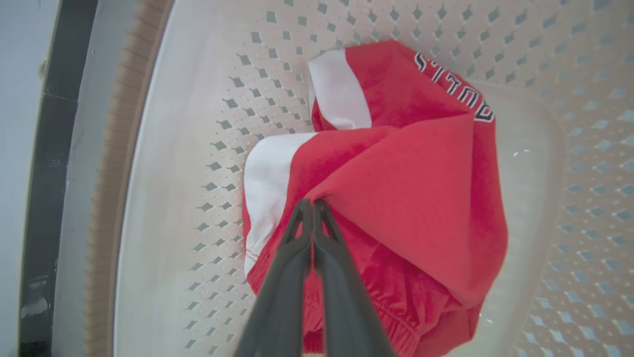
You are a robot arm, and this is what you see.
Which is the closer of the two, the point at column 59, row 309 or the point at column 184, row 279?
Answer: point at column 184, row 279
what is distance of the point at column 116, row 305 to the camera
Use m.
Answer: 0.115
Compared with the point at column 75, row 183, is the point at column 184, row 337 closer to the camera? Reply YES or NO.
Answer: YES
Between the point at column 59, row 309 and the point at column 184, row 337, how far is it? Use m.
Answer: 0.504
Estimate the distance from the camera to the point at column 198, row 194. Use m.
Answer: 0.146
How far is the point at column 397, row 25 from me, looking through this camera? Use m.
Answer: 0.141
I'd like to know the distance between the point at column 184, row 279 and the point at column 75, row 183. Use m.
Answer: 0.419
